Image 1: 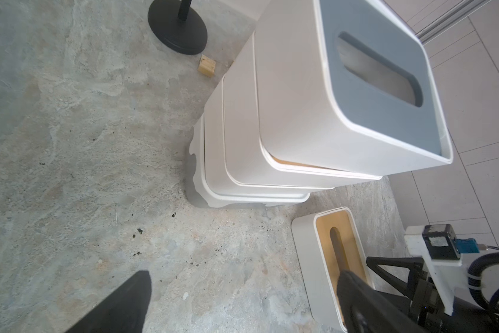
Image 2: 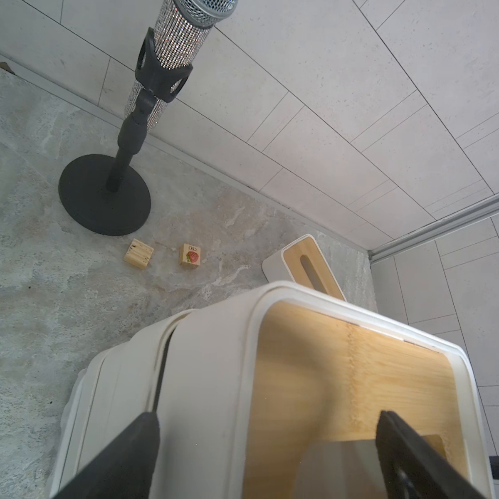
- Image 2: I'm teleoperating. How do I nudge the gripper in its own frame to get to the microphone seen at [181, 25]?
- Go 7.1 cm left, 14.5 cm up and 21.4 cm forward.
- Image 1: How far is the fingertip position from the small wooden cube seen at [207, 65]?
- The fingertips are 37.7 cm from the small wooden cube seen at [207, 65].
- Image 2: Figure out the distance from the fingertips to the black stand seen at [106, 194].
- About 38.8 cm from the black stand seen at [106, 194].
